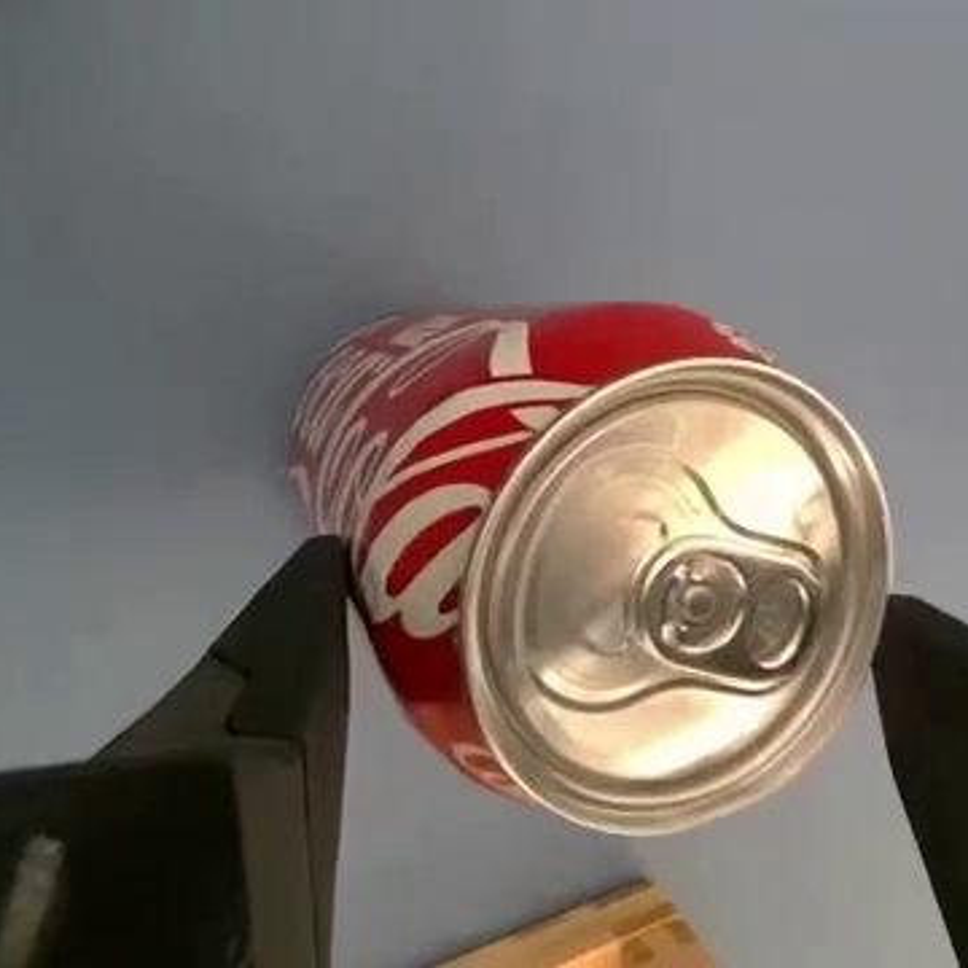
(1) How wide is the canned beverage seen at 595,488 where the fingers would close on it? Answer in a sentence.
Solution: From the image, the width of the canned beverage seen at 595,488 is estimated at 6.1 cm.
